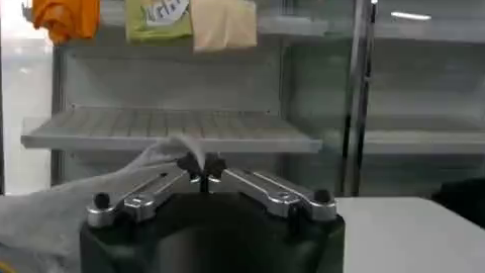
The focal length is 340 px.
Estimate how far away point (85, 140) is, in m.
0.971
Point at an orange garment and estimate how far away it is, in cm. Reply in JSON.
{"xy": [64, 4], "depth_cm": 92.5}
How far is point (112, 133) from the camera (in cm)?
101.7
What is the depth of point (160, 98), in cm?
136.6
